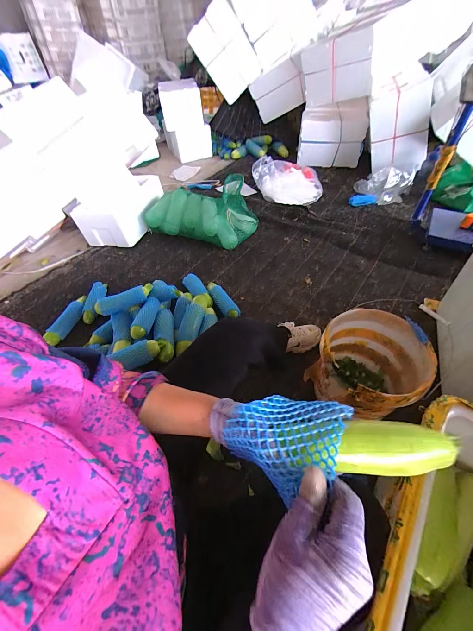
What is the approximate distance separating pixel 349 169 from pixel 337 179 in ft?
0.45

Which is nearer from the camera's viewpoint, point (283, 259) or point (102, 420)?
point (102, 420)

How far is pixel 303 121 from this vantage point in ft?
5.43

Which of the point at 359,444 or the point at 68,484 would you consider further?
the point at 359,444

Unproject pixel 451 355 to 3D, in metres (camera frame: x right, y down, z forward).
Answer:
(0.602, 0.112, 0.721)

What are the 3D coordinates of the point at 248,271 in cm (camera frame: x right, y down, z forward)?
(5.3, -20.0, 116.7)

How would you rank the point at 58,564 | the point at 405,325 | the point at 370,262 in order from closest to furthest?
the point at 58,564 → the point at 405,325 → the point at 370,262

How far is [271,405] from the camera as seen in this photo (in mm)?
308

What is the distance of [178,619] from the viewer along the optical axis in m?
0.20

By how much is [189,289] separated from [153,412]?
0.80m

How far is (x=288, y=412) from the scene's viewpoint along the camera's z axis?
12.04 inches

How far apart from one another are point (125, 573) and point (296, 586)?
136 mm

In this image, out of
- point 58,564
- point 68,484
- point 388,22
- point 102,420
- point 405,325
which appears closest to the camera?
point 58,564

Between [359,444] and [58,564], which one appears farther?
[359,444]

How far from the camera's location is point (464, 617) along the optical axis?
1.048ft

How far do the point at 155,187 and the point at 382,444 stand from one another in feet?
4.94

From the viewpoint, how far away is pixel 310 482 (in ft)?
0.79

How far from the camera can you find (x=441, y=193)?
1.45 meters

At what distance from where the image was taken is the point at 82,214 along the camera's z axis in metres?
1.25

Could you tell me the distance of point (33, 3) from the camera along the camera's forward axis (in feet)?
5.53

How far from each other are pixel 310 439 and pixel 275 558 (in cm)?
10.5

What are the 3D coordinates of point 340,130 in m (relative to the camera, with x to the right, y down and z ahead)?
(0.662, -1.172, 1.637)

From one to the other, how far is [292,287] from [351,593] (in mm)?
973
